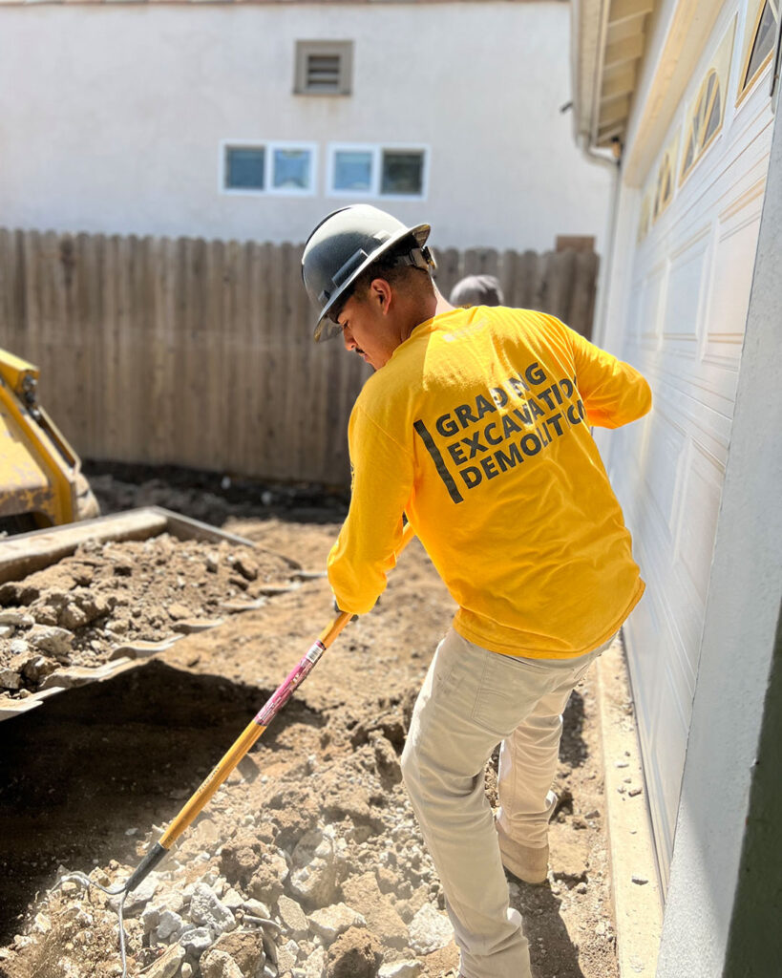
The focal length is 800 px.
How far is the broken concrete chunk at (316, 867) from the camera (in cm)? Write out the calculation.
Opposite edges: (314, 828), (314, 908)
True span: about 26.8 cm
Span in the image = 908 - 828 = 80 px
Depth = focal length * true span / span in the image = 800 * 26.8 / 80 = 268.0 cm
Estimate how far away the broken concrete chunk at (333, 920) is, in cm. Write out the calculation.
Opposite edges: (312, 932), (355, 911)
True span: about 15.3 cm
Span in the image = sqrt((355 - 312)^2 + (932 - 911)^2) = 48 px
Depth = focal length * true span / span in the image = 800 * 15.3 / 48 = 255.0 cm
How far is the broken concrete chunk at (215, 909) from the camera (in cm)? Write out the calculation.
Opposite edges: (195, 887), (232, 930)
True span: about 17.7 cm
Span in the image = sqrt((232 - 195)^2 + (930 - 887)^2) = 57 px
Depth = focal length * true span / span in the image = 800 * 17.7 / 57 = 248.4 cm
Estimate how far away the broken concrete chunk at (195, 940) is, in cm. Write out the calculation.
Opposite edges: (212, 930), (187, 955)
True span: about 10.8 cm
Span in the image = sqrt((212 - 187)^2 + (955 - 930)^2) = 35 px
Depth = focal length * true span / span in the image = 800 * 10.8 / 35 = 246.9 cm
